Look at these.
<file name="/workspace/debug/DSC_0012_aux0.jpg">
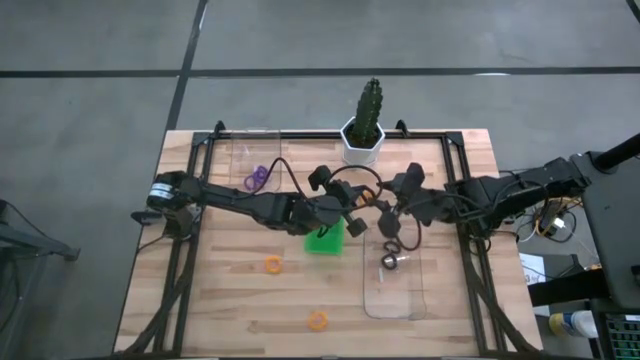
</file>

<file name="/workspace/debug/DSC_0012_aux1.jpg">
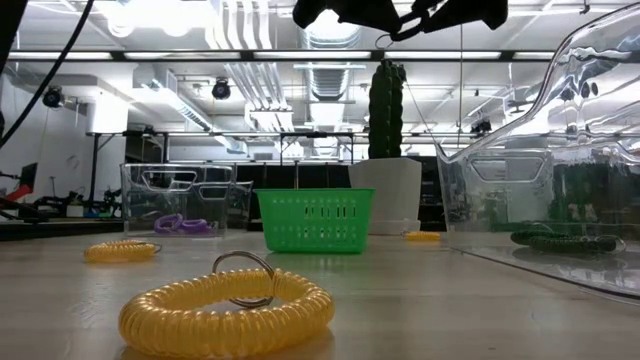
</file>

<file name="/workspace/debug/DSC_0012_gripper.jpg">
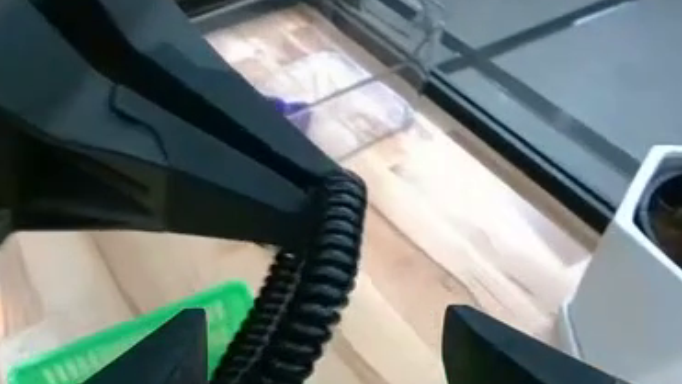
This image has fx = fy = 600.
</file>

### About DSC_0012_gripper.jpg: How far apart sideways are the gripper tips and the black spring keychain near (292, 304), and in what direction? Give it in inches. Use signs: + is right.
-0.3

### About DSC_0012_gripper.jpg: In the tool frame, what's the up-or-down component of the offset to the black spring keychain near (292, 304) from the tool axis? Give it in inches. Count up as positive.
0.3

